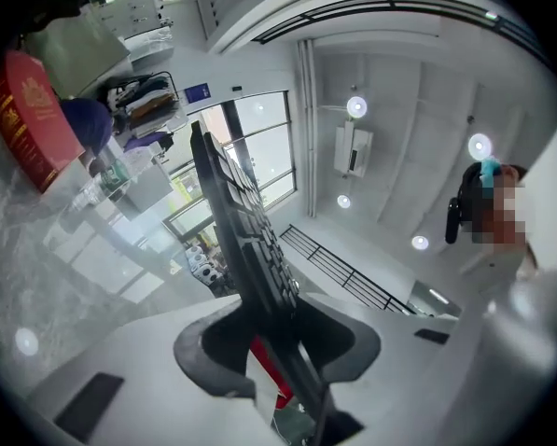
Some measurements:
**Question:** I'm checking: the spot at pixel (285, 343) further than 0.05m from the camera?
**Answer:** Yes

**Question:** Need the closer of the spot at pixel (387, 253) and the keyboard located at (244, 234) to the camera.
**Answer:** Closer: the keyboard located at (244, 234)

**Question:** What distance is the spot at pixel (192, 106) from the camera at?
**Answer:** 1.83m from the camera.

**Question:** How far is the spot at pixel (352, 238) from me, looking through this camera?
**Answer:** Looks like 4.19m.

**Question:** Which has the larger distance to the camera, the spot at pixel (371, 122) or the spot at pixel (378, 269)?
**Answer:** The spot at pixel (378, 269) sits farther back.

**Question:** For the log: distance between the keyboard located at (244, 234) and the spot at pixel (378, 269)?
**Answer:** That's roughly 4.68m.

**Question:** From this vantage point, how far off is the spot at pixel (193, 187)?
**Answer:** 2.92m.

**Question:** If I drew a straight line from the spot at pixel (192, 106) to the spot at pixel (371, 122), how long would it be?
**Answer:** Around 3.84m.

